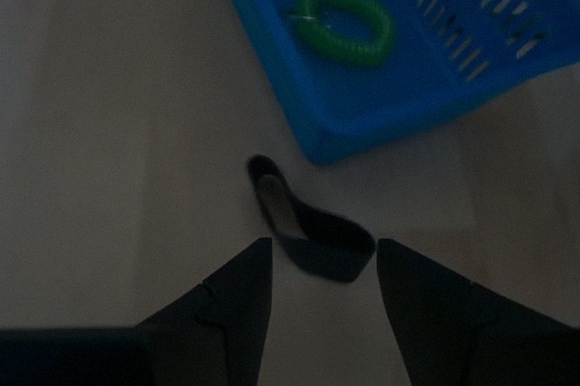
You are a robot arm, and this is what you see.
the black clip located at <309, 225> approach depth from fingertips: 0.028 m
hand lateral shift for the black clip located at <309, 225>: left by 0.006 m
